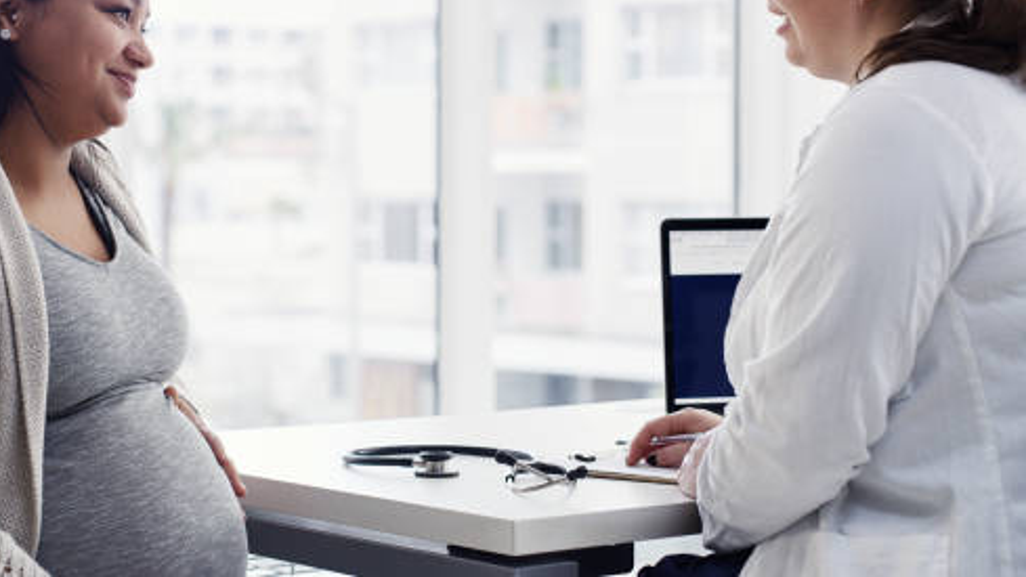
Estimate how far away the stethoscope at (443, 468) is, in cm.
177.9
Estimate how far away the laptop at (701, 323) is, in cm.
208.6
